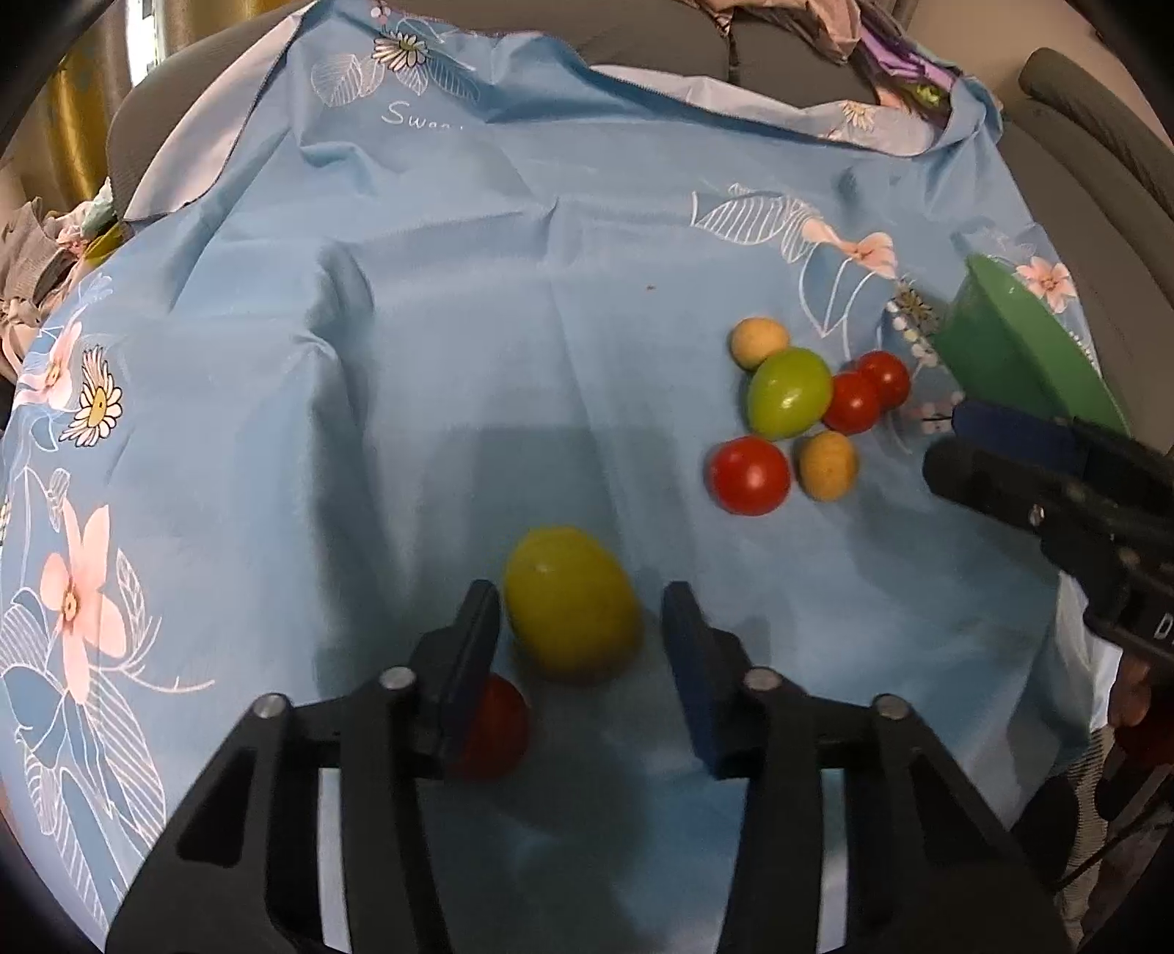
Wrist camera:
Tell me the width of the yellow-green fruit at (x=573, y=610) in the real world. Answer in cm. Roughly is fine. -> 3 centimeters
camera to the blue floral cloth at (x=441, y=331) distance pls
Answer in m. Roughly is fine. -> 0.18 meters
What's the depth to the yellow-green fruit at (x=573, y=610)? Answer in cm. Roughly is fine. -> 10 centimeters
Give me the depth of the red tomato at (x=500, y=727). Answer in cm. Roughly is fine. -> 10 centimeters
